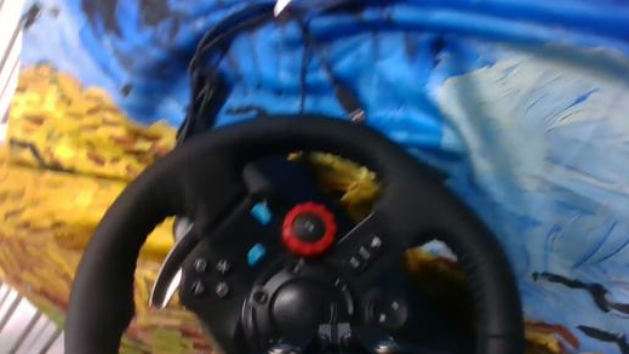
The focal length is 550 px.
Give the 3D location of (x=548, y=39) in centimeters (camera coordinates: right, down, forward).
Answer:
(16.7, -9.8, 38.6)

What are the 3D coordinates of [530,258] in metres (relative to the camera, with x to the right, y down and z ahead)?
(0.168, 0.064, 0.418)

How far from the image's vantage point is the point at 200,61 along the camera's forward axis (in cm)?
54.1

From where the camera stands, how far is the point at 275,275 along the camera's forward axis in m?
0.351

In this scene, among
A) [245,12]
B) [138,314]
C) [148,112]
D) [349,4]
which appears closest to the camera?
[349,4]

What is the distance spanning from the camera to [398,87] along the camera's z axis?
1.471 ft

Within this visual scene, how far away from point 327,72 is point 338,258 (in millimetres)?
189

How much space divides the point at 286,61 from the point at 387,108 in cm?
10.8

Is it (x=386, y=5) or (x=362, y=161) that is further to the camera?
(x=386, y=5)

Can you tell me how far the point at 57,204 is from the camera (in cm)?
70.4

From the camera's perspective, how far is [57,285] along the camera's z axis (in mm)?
744

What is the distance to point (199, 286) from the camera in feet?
1.130

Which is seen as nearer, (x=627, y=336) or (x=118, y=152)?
(x=627, y=336)

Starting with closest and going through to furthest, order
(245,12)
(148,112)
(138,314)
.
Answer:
(245,12) → (148,112) → (138,314)

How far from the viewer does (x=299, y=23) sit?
1.584 ft

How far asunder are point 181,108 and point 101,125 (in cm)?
11.9

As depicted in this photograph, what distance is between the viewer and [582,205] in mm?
398

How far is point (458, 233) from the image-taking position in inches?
13.78

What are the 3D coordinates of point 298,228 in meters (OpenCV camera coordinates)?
(-0.010, 0.033, 0.355)

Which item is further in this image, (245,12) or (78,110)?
(78,110)

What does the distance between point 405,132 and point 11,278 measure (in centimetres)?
63.7

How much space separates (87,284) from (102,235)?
1.17 inches

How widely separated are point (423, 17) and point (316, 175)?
0.540 feet
